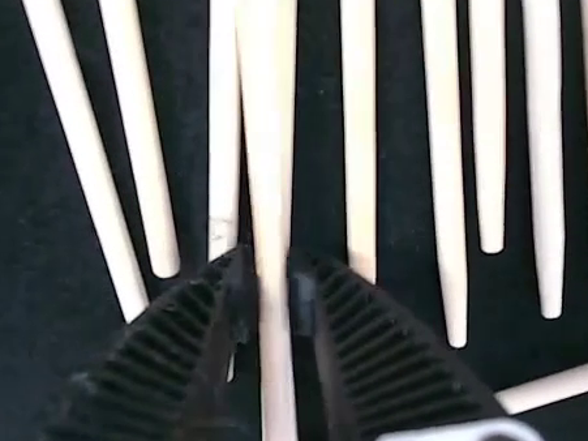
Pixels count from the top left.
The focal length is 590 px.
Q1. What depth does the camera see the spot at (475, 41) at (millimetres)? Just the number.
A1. 111

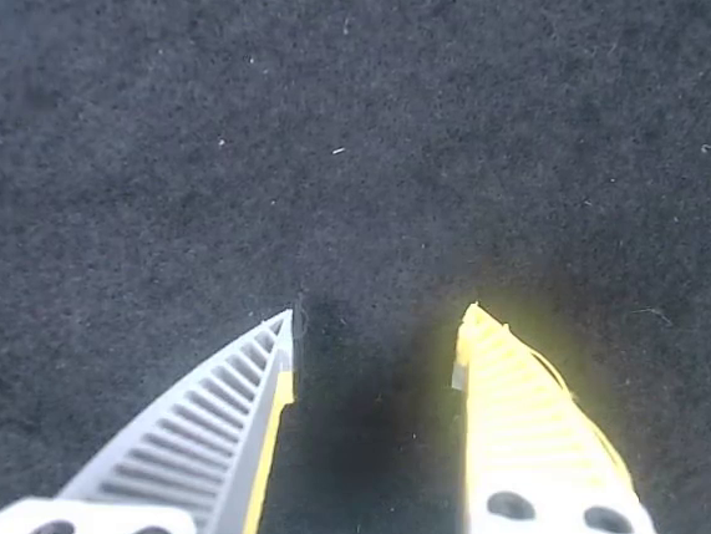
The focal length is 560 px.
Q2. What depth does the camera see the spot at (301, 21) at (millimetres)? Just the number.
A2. 124

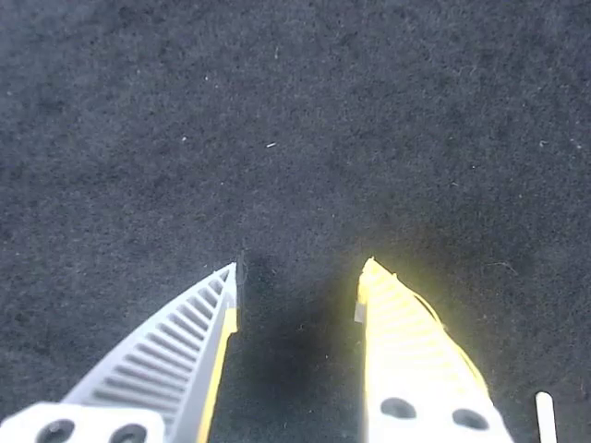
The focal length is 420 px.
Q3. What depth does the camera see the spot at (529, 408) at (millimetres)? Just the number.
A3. 165

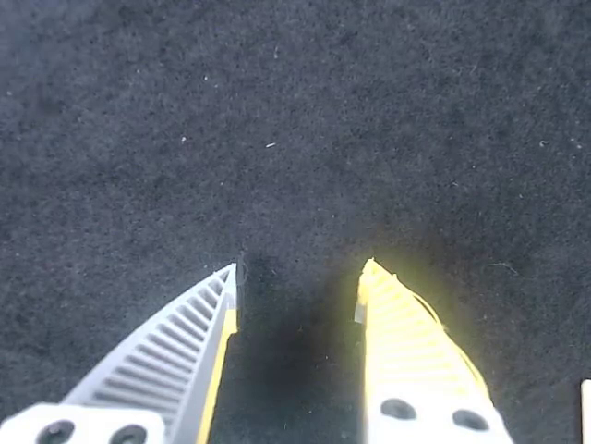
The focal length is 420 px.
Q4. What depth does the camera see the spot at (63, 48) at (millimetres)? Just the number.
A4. 120

